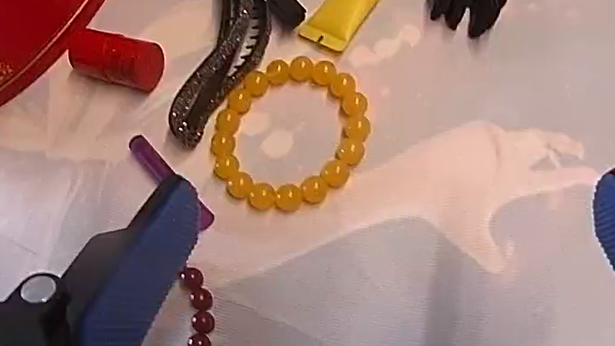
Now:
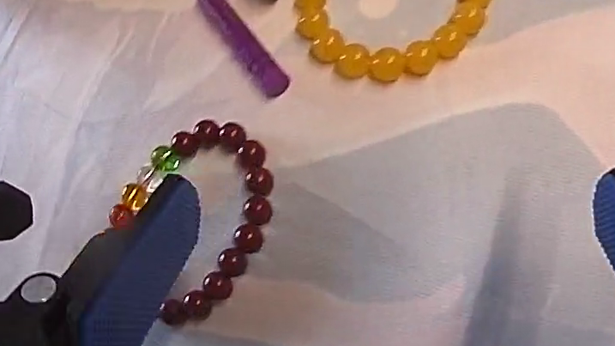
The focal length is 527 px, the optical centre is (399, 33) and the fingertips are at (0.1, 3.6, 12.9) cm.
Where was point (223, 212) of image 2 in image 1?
[177, 326]
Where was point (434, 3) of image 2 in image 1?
[322, 139]
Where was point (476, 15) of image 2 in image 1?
[356, 148]
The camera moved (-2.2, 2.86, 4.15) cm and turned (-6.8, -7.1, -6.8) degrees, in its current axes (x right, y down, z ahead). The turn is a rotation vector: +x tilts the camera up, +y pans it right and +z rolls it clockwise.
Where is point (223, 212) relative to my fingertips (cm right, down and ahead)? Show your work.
In image 1: (177, 326)
Lens distortion: too large to triangulate
Depth by eye: about 17.0 cm
Right of the camera: about -6.2 cm
Down from the camera: about 6.3 cm
From the fingertips = (right, down, depth) - fingertips = (-6.2, 6.3, 17.0) - (0.1, 3.6, 12.9) = (-6.3, 2.7, 4.1) cm
Would the fingertips close on that exact spot? no
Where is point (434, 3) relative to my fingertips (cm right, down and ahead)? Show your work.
In image 1: (322, 139)
Lens distortion: small
Corrected for the turn = (322, 139) rotated by (6.8, 7.1, 6.8) degrees = (380, 69)
Parallax in y = 69 - 3 = 66 px
Pixels from centre = 69 - 33 = 36 px
Depth = (focal length * move down - pixels from centre * move ahead) / parallax = (527 * 2.86 - 36 * 4.15) / 66 = (1507.22 - 149.4) / 66 = 1357.82 / 66 = 20.6 cm
Right of the camera = (x - centre x) * depth / focal length = (434 - 399) * 20.6 / 527 = 1.4 cm
Down from the camera = (y - centre y) * depth / focal length = (3 - 33) * 20.6 / 527 = -1.2 cm
From the fingertips = (right, down, depth) - fingertips = (1.4, -1.2, 20.6) - (0.1, 3.6, 12.9) = (1.3, -4.8, 7.7) cm
Would the fingertips close on that exact spot? no
